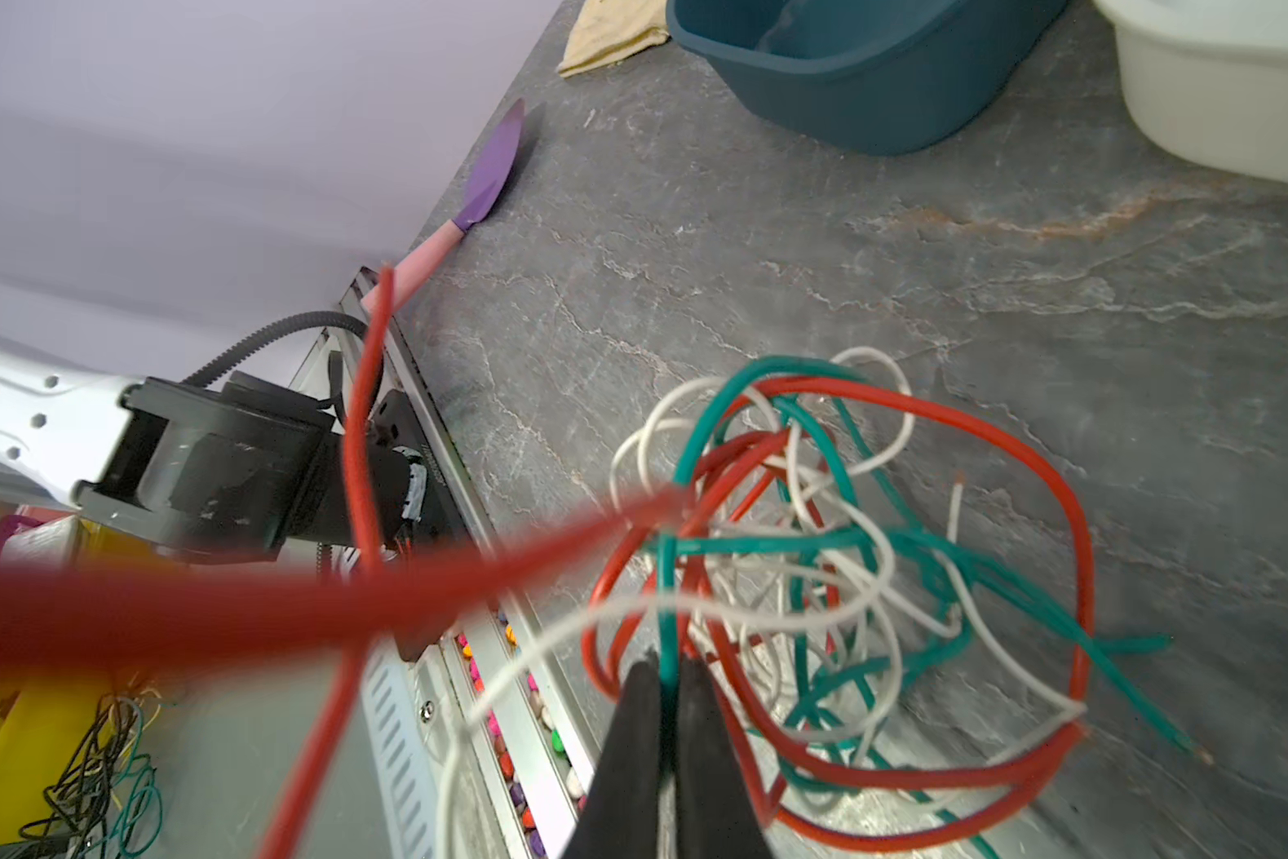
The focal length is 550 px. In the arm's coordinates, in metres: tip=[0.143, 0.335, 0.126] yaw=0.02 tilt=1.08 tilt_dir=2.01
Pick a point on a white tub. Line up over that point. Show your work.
White tub: at (1283, 4)
Spot straight below the gripper: (870, 681)
Gap right in the picture ≈ 0.159 m
Gap up in the picture ≈ 0.175 m
Picture right, in the arm's axes = (cos(yaw), sin(yaw)) = (cos(0.02), sin(0.02)) = (1.000, 0.020)
Picture up, in the arm's axes = (-sin(yaw), cos(yaw)) = (-0.020, 1.000)
Move = gap right × picture right + gap up × picture up = 0.159 × (1.000, 0.020) + 0.175 × (-0.020, 1.000) = (0.155, 0.178) m
New position = tip + move = (0.143, 0.335) + (0.155, 0.178) = (0.298, 0.513) m
Length of the move = √(0.155² + 0.178²) = 0.236 m
Lined up before the move (within 0.02 m)? 0.236 ≥ 0.02, so no
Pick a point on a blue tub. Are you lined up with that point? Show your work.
Blue tub: at (864, 18)
Spot straight below the gripper: (870, 681)
Gap right in the picture ≈ 0.045 m
Gap up in the picture ≈ 0.273 m
Picture right, in the arm's axes = (cos(yaw), sin(yaw)) = (cos(0.02), sin(0.02)) = (1.000, 0.020)
Picture up, in the arm's axes = (-sin(yaw), cos(yaw)) = (-0.020, 1.000)
Move = gap right × picture right + gap up × picture up = 0.045 × (1.000, 0.020) + 0.273 × (-0.020, 1.000) = (0.040, 0.274) m
New position = tip + move = (0.143, 0.335) + (0.040, 0.274) = (0.183, 0.609) m
Length of the move = √(0.040² + 0.274²) = 0.277 m
Lined up (within 0.02 m)? 0.277 ≥ 0.02, so no
